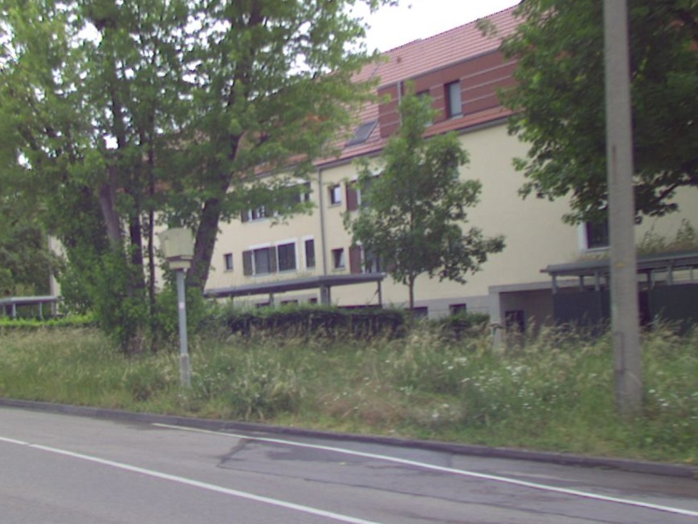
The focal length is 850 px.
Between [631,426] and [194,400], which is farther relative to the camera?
[194,400]

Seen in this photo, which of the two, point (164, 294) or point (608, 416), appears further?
point (164, 294)

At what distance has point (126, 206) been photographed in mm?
17751

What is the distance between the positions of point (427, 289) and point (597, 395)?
81.1 ft

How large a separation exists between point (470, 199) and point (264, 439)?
17.7 metres

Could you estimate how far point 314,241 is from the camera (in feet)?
129

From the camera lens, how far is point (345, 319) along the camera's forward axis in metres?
27.1

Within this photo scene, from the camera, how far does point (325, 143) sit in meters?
18.0

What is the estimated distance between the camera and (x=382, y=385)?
12.8 metres

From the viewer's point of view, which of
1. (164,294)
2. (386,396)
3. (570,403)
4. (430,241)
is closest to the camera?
(570,403)

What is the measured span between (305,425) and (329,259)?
27.3 meters

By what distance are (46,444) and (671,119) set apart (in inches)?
520

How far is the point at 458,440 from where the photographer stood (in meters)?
10.0

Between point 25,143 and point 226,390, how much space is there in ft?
35.4

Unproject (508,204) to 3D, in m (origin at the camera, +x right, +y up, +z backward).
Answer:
(5.68, 2.01, -32.73)

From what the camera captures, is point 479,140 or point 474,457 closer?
point 474,457

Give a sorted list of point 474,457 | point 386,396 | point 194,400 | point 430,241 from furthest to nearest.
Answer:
1. point 430,241
2. point 194,400
3. point 386,396
4. point 474,457

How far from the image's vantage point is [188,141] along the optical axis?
58.5 feet

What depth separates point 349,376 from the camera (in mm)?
16154

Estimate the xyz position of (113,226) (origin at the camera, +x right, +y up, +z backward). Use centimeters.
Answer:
(-512, 77, -1800)

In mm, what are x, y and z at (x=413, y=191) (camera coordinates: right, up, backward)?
(1907, 2107, -27219)

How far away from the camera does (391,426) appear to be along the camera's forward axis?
11.2m

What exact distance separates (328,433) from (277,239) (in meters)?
33.0
